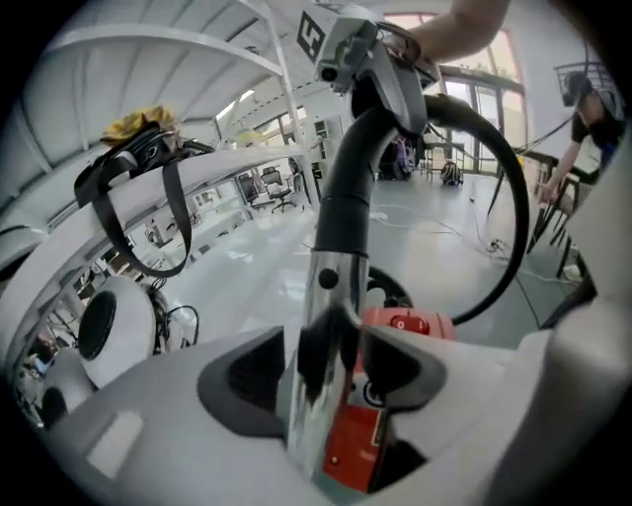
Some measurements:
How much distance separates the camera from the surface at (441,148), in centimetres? about 211.5 centimetres
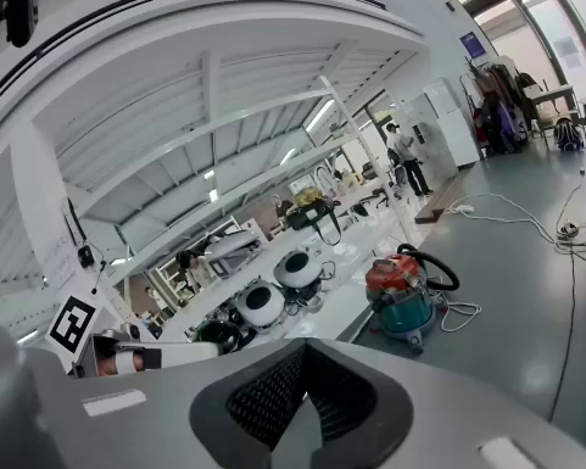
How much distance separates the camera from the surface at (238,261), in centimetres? about 123.7 centimetres
